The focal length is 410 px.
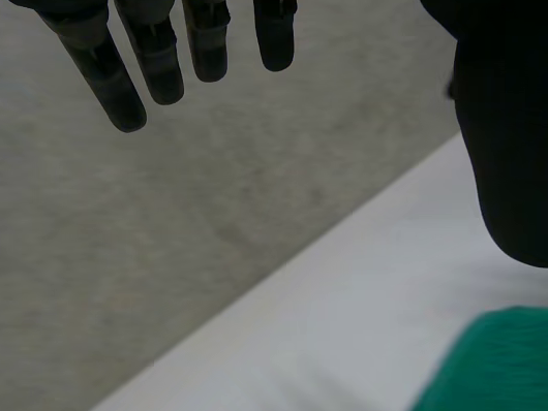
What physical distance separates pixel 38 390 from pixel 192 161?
16.56 inches

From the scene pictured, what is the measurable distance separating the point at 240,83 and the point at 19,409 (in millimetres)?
619

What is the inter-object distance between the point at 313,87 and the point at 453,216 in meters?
0.384

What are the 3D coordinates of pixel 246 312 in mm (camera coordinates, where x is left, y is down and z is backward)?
(43, 168, -630)

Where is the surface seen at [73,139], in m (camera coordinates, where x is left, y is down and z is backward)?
(0.304, -0.100, -0.628)

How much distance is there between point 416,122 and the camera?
0.864m

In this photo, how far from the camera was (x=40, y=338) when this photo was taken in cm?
60.4

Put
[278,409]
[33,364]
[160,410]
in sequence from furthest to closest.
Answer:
[33,364] → [160,410] → [278,409]

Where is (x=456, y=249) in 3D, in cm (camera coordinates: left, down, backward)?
(-20.4, 4.9, -44.4)

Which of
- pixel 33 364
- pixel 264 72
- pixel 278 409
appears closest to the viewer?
pixel 278 409

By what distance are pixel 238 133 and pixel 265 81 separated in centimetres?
11.1

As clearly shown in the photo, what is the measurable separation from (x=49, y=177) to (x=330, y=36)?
55.8 cm

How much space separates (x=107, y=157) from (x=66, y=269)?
182 millimetres

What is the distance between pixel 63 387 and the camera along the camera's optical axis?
61.2 centimetres

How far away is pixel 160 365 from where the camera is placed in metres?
0.628

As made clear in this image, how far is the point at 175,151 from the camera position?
682 mm

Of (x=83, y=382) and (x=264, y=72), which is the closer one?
(x=83, y=382)

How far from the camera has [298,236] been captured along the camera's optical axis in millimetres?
759

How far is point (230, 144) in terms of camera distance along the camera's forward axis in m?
0.716

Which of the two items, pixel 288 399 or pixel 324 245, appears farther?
pixel 324 245

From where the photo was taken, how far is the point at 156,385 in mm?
566

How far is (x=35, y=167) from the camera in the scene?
0.609 m
